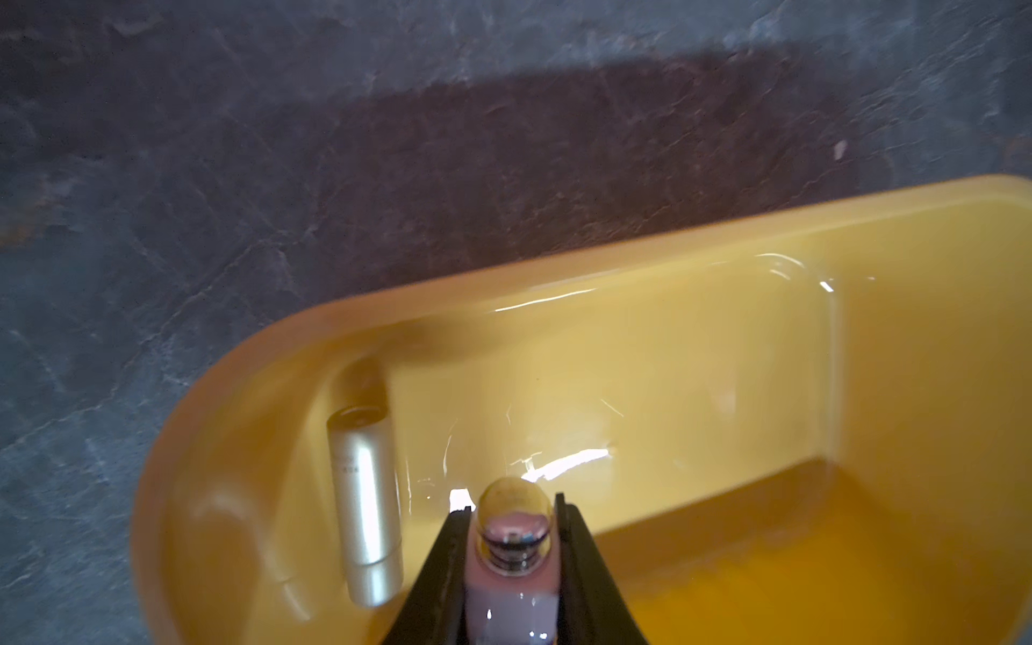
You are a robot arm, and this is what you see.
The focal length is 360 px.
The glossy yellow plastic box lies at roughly 16.4 cm from the camera.
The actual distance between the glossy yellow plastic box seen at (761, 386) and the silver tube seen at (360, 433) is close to 16.8 cm.
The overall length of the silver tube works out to 6.8 cm.
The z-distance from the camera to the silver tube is 11.6 cm.
